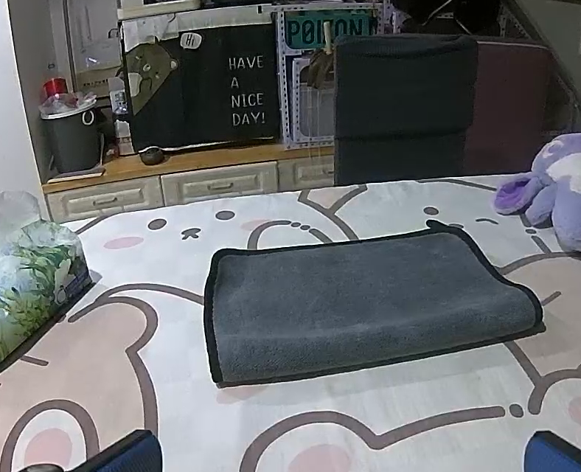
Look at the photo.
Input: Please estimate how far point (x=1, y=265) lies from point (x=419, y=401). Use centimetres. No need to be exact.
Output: Roughly 40 cm.
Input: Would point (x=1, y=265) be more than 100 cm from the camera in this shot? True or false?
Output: False.
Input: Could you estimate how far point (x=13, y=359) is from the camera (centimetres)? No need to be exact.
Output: Roughly 48 cm.
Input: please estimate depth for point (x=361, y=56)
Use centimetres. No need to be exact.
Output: Roughly 126 cm.
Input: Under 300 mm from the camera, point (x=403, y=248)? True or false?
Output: False.
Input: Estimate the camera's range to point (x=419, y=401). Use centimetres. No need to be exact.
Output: Roughly 41 cm.
